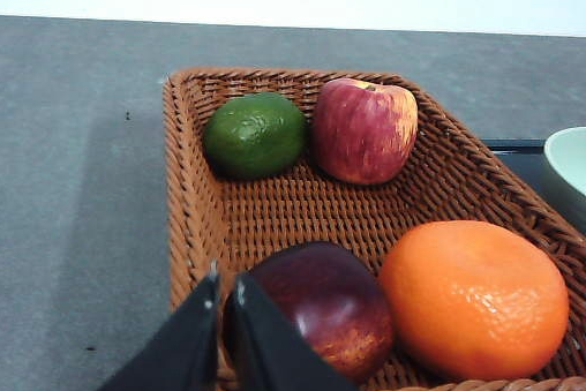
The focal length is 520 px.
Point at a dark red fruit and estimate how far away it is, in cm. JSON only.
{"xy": [328, 306], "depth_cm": 19.9}
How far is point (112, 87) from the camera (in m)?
0.52
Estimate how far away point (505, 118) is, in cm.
52.6
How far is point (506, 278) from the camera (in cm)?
21.3
